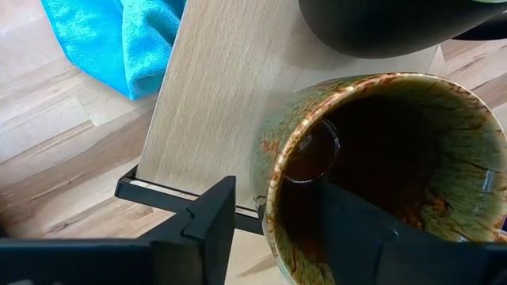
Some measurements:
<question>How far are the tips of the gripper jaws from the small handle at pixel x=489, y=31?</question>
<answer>16.8 centimetres</answer>
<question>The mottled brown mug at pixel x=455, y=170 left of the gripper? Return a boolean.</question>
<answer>False</answer>
